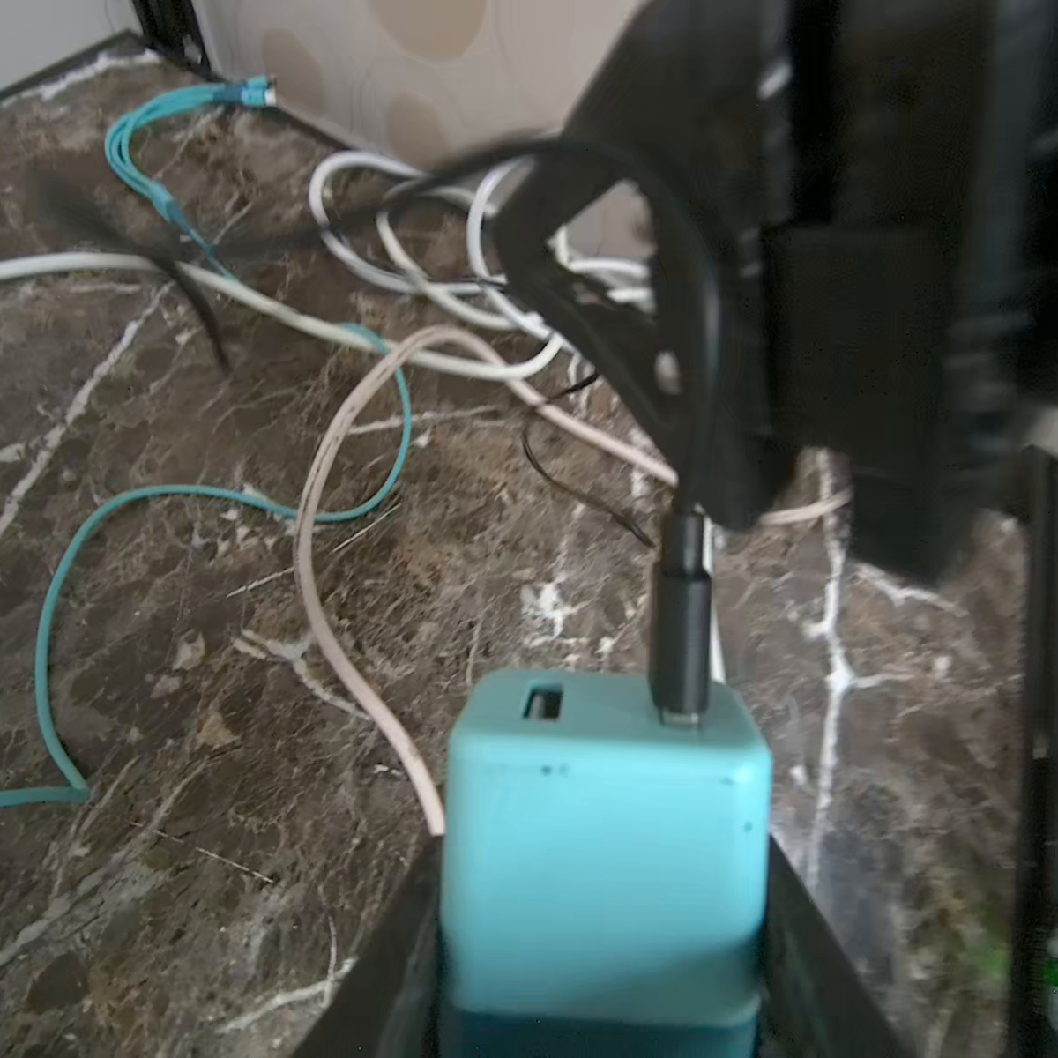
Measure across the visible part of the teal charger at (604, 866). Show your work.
Actual size ≈ 3.9 cm
Endpoints: (443, 859), (766, 874)
Size in pixels = √((766 - 443)² + (874 - 859)²) = 323 px
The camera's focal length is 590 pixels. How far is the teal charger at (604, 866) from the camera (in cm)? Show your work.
Distance from the camera = focal length · actual size / size in pixels = 590 · 3.9 / 323 = 7.1 cm
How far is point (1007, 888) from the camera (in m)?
0.288
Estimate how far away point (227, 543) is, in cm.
28.1
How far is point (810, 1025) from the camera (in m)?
0.064
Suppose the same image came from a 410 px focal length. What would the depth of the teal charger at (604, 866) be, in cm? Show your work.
Distance from the camera = focal length · actual size / size in pixels = 410 · 3.9 / 323 = 5.0 cm
